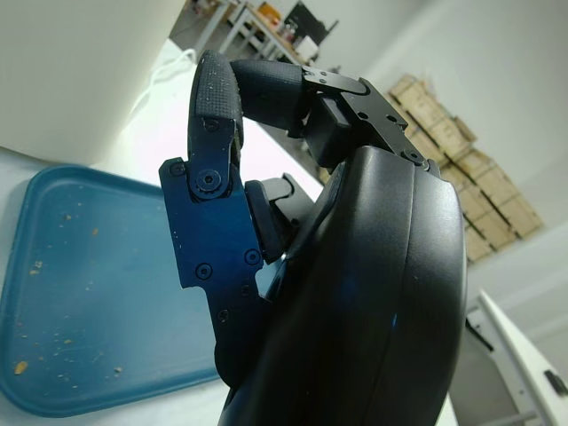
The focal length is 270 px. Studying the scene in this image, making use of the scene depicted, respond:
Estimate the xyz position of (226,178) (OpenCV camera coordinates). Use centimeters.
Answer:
(-1.3, -0.8, 7.1)

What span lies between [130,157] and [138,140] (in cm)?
3.3

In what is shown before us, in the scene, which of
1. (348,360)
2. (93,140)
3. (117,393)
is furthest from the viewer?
(93,140)

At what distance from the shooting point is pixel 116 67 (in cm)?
17.6

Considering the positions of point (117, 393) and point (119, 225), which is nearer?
point (117, 393)

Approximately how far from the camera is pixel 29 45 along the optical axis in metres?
0.145

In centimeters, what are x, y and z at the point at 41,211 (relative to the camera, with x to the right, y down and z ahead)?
(-16.0, 0.1, 18.0)

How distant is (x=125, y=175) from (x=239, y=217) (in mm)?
227

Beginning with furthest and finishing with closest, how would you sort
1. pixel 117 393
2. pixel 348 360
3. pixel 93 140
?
pixel 93 140 > pixel 117 393 > pixel 348 360

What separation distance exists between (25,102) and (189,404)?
220 millimetres

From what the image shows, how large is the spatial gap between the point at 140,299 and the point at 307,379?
178mm

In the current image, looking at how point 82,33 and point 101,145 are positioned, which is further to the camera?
point 101,145

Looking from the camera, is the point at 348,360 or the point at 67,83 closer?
the point at 348,360

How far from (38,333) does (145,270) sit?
0.239 feet

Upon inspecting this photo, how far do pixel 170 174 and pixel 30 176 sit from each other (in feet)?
0.619

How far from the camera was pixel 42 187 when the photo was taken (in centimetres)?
18.8

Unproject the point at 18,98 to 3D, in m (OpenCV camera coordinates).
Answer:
(-0.161, -0.070, 0.162)

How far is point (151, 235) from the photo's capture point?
229mm

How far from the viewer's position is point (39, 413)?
12.3 cm

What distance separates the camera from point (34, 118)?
17.4cm

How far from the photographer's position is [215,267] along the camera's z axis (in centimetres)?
6.9

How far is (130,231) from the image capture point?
219mm

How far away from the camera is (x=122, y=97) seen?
196 mm
